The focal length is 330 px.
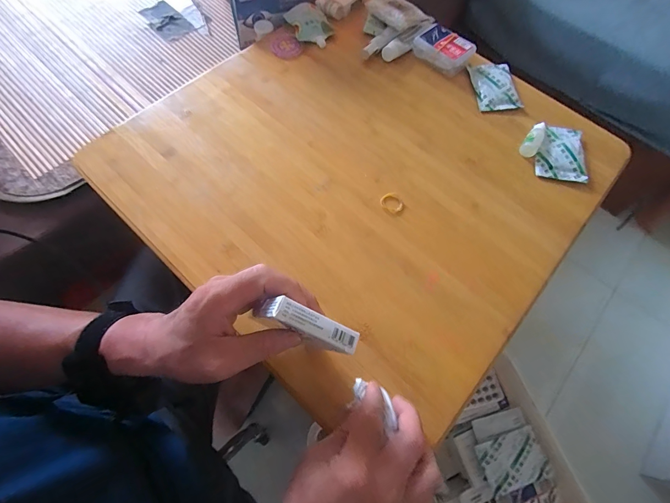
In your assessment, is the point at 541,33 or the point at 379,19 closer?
the point at 379,19

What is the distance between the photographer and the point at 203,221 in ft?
1.341

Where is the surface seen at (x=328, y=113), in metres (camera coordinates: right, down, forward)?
(-0.010, -0.205, 0.488)

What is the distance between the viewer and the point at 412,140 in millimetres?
475

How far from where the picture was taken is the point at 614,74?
0.849 meters

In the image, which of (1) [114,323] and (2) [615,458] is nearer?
(1) [114,323]

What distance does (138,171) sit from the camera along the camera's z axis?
43.2 centimetres

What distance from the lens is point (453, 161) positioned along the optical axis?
0.463m

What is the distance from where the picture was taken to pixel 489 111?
50.8cm

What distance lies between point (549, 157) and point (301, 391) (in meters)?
0.461

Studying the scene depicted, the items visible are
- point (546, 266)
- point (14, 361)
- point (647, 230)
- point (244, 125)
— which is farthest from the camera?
point (647, 230)

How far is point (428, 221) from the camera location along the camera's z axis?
423 mm

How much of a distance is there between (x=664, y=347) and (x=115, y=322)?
1337 millimetres

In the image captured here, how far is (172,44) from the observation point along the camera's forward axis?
0.600m

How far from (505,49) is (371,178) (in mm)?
850

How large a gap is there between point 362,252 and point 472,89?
1.131ft

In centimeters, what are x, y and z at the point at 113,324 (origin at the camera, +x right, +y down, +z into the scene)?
(-19.5, 6.5, 28.8)

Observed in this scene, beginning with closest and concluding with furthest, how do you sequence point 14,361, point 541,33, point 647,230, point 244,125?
point 14,361, point 244,125, point 541,33, point 647,230

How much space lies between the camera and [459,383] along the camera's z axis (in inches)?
13.55

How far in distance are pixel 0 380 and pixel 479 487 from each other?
1.946ft

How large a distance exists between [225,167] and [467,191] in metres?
0.329

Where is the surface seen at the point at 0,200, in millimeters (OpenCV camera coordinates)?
(-462, -70, 453)

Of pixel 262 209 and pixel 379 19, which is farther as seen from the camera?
pixel 379 19
